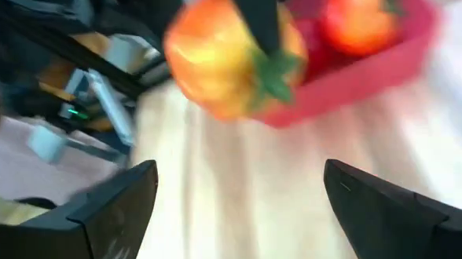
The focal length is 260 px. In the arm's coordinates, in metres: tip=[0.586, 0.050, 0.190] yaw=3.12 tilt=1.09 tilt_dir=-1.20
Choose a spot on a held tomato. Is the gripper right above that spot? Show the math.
Held tomato: at (226, 52)
Where the gripper would land: (344, 240)
Offset right in the image ~ 0.006 m (measured parallel to the ground, though from here the point appears left of the landing spot)
Offset up in the image ~ 0.055 m
Image right, in the arm's axes = (cos(yaw), sin(yaw)) = (cos(3.12), sin(3.12)) = (-1.000, 0.022)
Image up, in the arm's axes = (-sin(yaw), cos(yaw)) = (-0.022, -1.000)
Move = offset right * image right + offset up * image up = 0.006 * (-1.000, 0.022) + 0.055 * (-0.022, -1.000) = (-0.007, -0.055) m
Target = tip + move = (0.586, 0.050) + (-0.007, -0.055) = (0.579, -0.005) m
Length of the move = sqrt((-0.007)**2 + (-0.055)**2) = 0.055 m
Lined up (within 0.02 m)? 0.055 >= 0.02, so no
